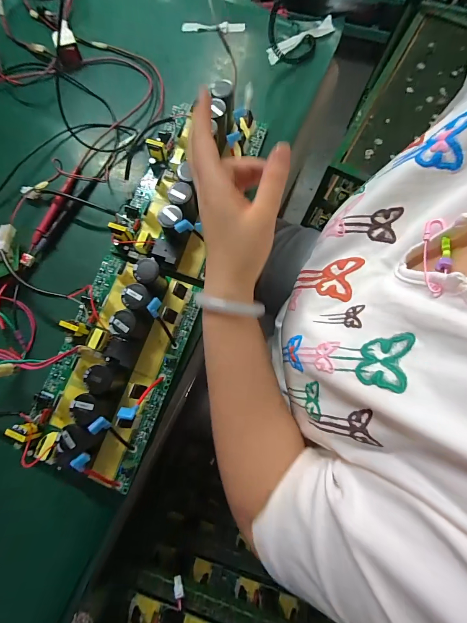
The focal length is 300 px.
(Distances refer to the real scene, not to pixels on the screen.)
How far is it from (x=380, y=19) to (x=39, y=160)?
5.482 ft

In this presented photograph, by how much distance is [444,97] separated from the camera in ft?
2.404

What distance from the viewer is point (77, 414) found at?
282 mm

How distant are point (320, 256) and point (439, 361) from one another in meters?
0.133

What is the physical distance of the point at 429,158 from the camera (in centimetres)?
22.3

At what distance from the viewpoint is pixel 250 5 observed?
44.6 cm

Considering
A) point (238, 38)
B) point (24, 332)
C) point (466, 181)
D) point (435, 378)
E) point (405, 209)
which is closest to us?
point (435, 378)

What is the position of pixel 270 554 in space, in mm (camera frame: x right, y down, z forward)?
(25, 177, 224)

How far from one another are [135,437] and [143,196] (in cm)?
30.0

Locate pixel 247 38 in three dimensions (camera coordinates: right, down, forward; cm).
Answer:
(1.8, -41.6, 44.7)

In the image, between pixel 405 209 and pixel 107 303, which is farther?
pixel 107 303

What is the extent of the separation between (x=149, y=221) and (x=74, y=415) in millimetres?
244

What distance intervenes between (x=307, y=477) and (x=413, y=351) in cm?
12.5

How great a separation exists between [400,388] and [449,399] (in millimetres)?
22

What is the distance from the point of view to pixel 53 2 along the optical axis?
439 millimetres

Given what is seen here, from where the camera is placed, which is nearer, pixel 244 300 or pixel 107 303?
pixel 244 300

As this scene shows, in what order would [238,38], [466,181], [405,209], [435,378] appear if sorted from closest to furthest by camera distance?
[435,378]
[466,181]
[405,209]
[238,38]

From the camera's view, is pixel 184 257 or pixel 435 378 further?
pixel 184 257

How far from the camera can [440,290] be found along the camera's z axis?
192 mm

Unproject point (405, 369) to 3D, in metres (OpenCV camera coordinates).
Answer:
(0.097, 0.033, 0.181)

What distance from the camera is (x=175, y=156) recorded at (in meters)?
0.375

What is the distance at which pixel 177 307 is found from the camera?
35.5cm

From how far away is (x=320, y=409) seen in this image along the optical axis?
0.755 feet
